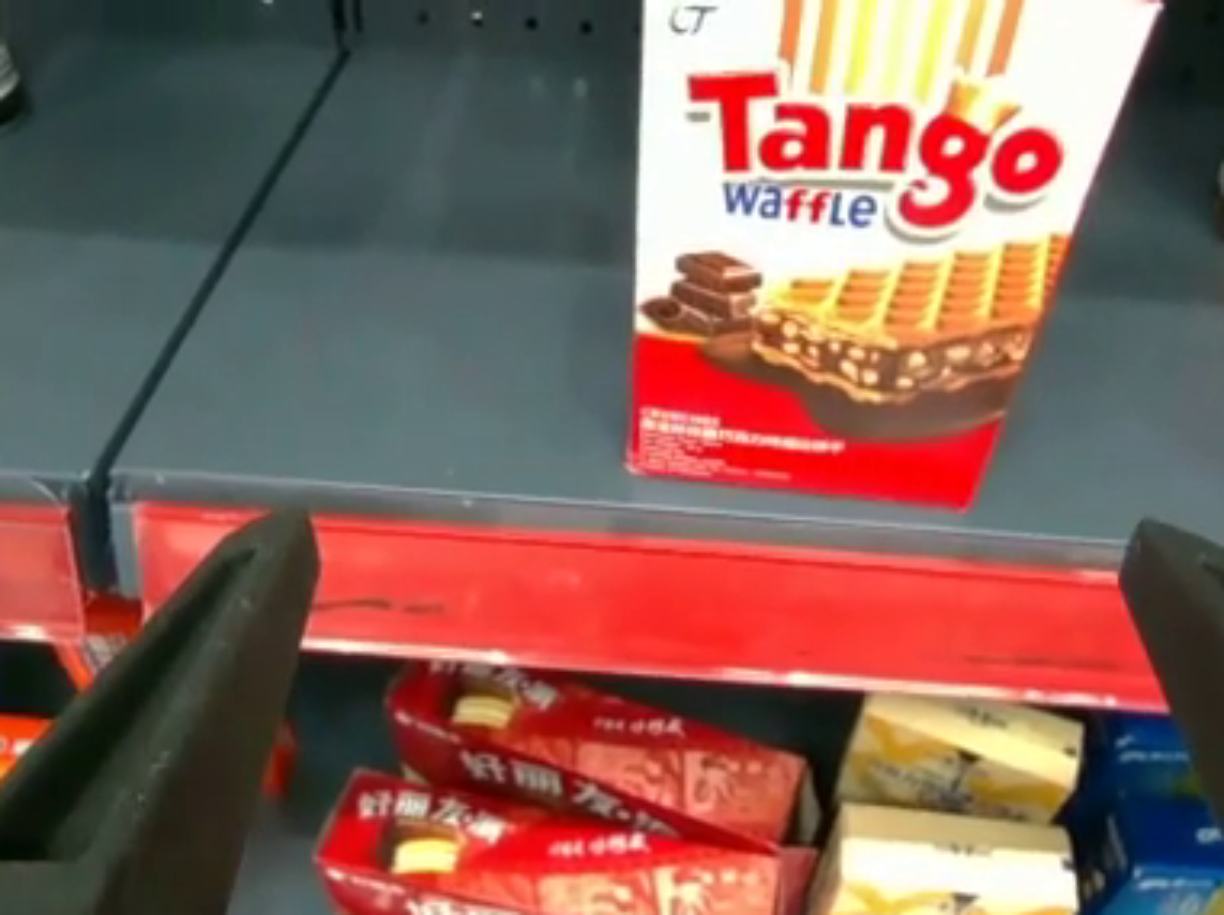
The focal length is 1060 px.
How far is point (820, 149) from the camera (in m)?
0.23
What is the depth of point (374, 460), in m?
0.31
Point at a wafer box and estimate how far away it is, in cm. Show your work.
Location: (869, 239)
Edge pixels: (636, 237), (1063, 255)
Span in the image = √((1063 − 636)² + (255 − 237)²) = 427 px
True span ≈ 9.9 cm
Distance from the camera = focal length × true span / span in the image = 1060 × 9.9 / 427 = 24.6 cm
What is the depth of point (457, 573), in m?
0.30
